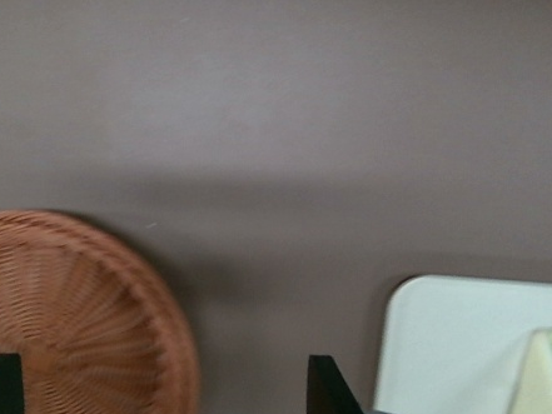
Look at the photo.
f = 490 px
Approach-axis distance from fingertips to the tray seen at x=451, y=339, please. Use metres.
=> about 0.270 metres
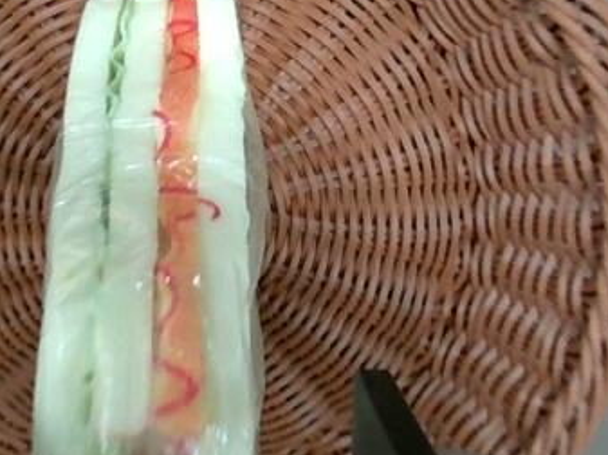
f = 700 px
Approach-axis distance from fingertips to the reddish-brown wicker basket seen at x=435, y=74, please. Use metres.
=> about 0.092 metres
